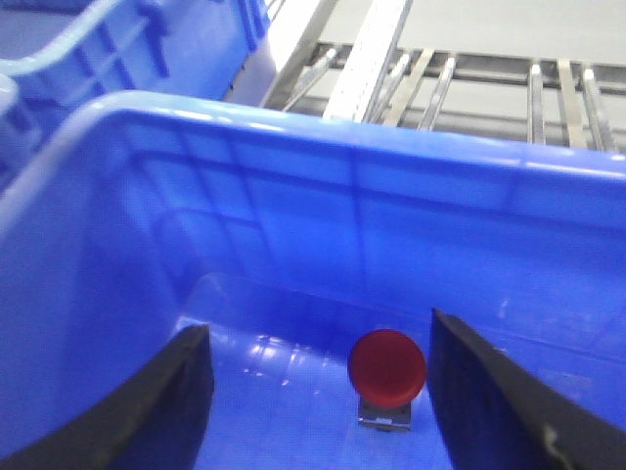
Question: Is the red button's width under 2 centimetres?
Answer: no

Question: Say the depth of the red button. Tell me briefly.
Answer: From the viewpoint of this photo, the red button is 24.1 centimetres away.

